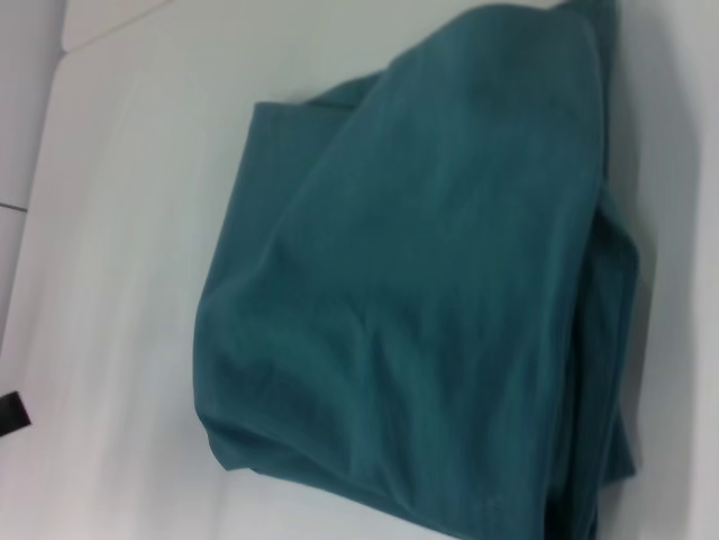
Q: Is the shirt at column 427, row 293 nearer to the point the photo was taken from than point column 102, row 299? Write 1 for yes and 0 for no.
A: 1
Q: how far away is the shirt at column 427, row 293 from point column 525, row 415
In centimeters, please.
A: 7 centimeters
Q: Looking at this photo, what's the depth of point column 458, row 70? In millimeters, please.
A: 298 millimeters
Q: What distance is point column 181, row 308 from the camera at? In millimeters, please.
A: 505 millimeters
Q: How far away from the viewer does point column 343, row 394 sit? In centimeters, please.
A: 31 centimeters
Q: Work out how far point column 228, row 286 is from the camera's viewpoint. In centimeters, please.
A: 38 centimeters
